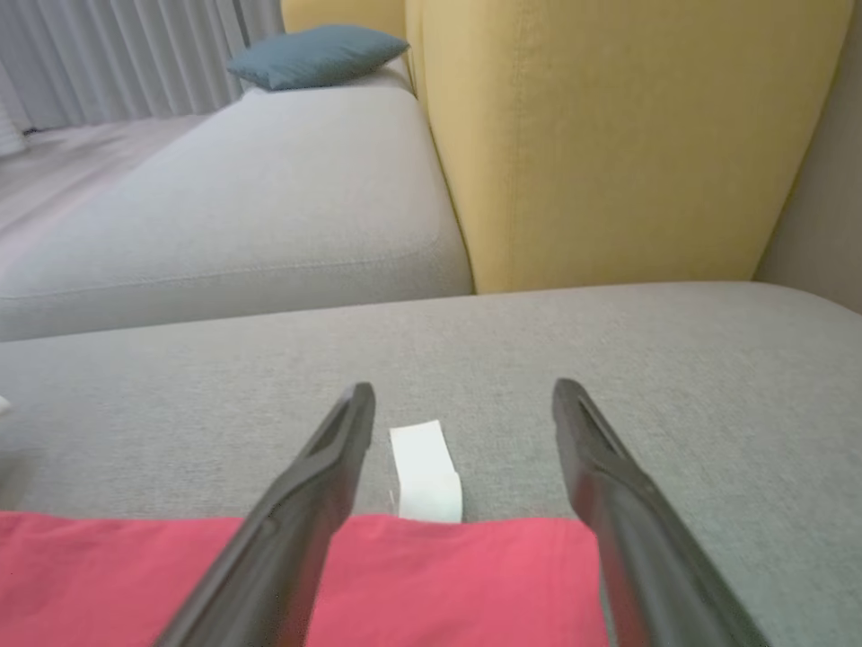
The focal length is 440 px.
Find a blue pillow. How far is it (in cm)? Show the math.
Position in the image: (321, 57)
Edge pixels: (234, 75), (401, 40)
Size in the image = sqrt((401 - 234)^2 + (75 - 40)^2) = 171 px
Actual size: about 54.4 cm
Distance from the camera = focal length * actual size / size in the image = 440 * 54.4 / 171 = 140.0 cm
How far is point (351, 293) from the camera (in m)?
0.487
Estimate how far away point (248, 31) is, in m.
2.842
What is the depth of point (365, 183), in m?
0.607
